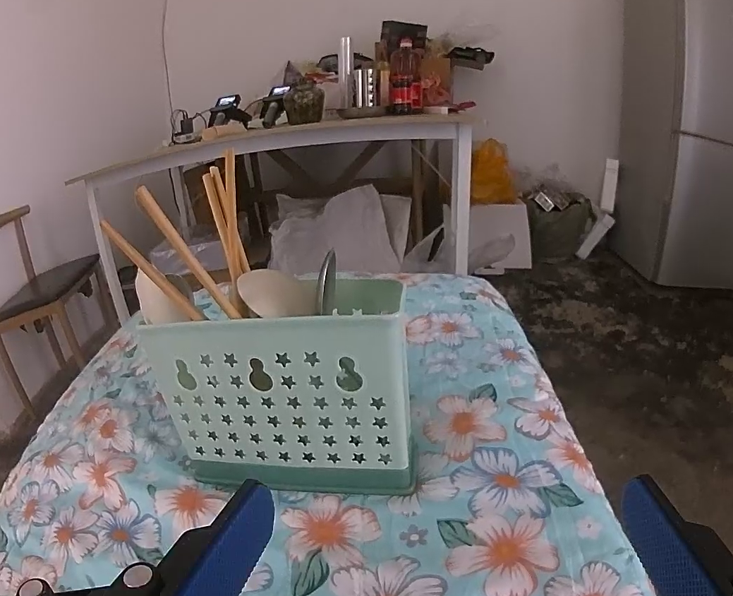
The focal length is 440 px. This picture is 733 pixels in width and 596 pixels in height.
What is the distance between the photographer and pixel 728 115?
1277 mm

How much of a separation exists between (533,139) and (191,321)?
7.130ft

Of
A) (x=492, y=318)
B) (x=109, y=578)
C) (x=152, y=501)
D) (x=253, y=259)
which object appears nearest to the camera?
(x=109, y=578)

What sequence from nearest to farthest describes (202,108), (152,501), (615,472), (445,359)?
(152,501)
(445,359)
(615,472)
(202,108)

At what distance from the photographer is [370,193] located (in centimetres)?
161.7

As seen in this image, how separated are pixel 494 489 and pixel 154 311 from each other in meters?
0.274

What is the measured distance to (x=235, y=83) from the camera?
84.30 inches

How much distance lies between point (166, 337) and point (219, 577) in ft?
0.729

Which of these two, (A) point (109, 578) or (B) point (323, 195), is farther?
(B) point (323, 195)

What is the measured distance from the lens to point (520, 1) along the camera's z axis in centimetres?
174.9

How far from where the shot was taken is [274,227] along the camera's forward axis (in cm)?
146.3

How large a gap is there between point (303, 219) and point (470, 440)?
1.285 meters

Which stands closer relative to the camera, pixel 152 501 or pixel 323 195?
pixel 152 501

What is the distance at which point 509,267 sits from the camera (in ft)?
6.431

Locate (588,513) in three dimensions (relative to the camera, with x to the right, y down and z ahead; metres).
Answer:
(0.148, 0.145, 0.240)

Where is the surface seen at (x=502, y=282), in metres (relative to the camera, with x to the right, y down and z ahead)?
(0.591, -0.077, 1.836)

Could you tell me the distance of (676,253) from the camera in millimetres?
1589

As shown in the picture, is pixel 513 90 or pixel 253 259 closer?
pixel 253 259

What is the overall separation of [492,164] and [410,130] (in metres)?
1.054

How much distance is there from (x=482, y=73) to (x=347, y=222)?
1.120 metres

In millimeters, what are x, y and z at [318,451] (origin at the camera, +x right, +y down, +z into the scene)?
(-36, 106, 291)

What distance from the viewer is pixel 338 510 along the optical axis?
0.921ft

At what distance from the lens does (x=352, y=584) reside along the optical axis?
0.732ft
